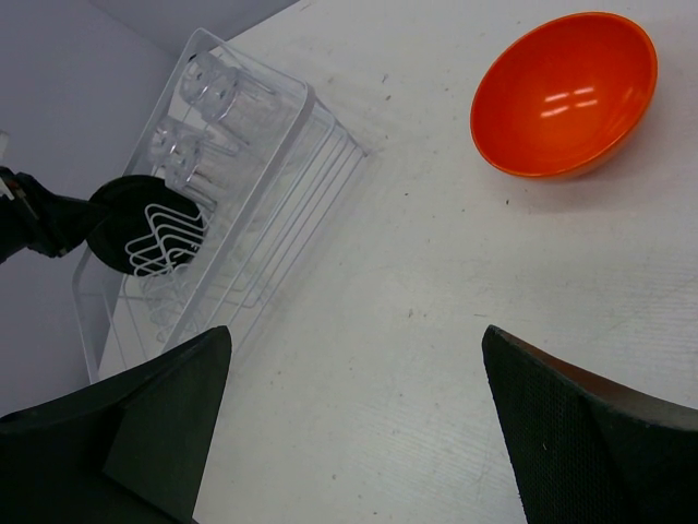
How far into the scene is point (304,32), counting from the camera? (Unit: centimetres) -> 57.7 cm
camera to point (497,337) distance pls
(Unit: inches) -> 5.2 in
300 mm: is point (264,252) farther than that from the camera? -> Yep
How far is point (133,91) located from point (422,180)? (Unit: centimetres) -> 70.2 cm
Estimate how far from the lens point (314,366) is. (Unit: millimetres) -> 422 mm
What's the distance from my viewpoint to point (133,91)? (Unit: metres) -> 0.818 m
